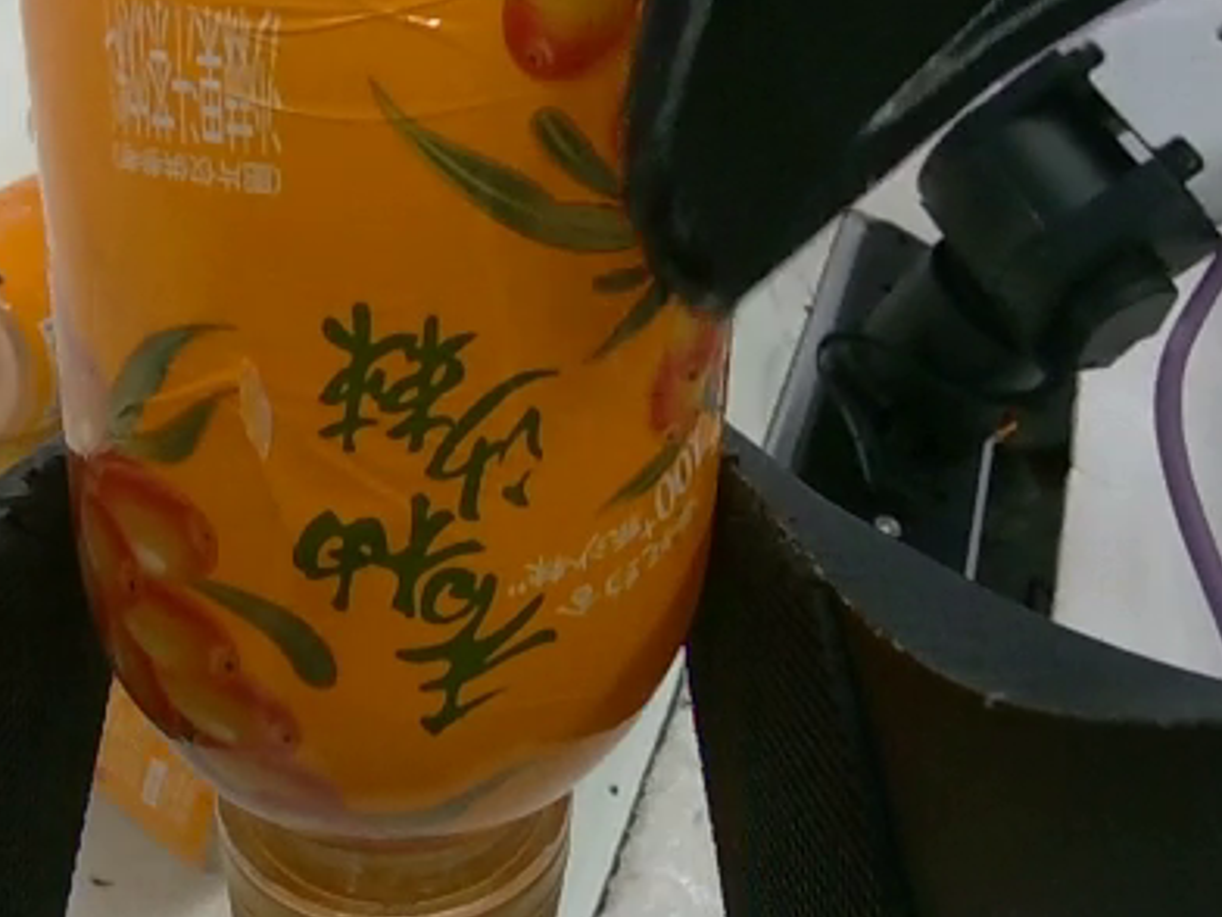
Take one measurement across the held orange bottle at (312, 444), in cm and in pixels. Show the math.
Actual size ≈ 5.6 cm
Endpoints: (74, 466), (717, 407)
Apparent size = √((717 - 74)² + (466 - 407)²) = 646 px
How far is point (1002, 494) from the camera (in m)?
0.487
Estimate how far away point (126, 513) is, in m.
0.100
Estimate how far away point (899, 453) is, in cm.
46.5
